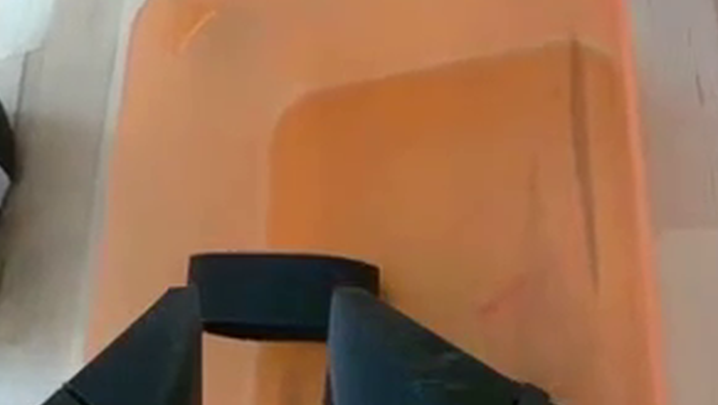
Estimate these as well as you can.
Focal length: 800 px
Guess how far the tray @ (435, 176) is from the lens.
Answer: The depth is 24.2 centimeters.
